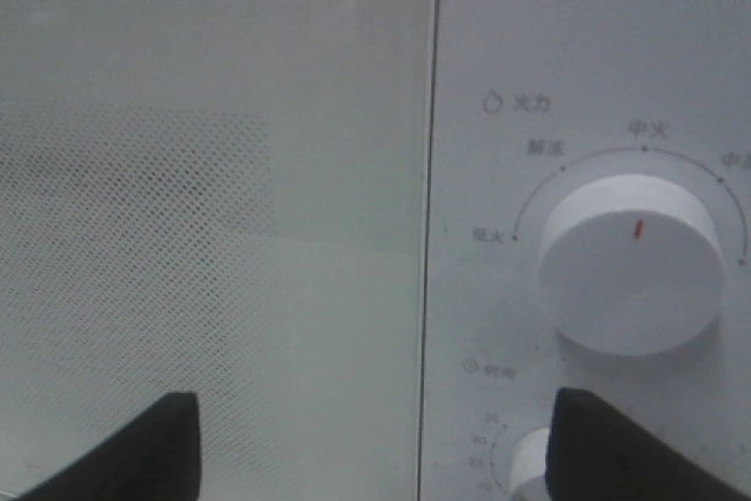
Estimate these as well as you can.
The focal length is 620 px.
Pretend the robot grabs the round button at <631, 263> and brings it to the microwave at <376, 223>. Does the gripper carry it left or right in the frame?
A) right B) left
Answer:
B) left
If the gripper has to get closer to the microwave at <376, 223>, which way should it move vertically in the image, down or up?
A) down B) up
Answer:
B) up
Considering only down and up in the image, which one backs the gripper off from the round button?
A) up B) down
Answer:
B) down
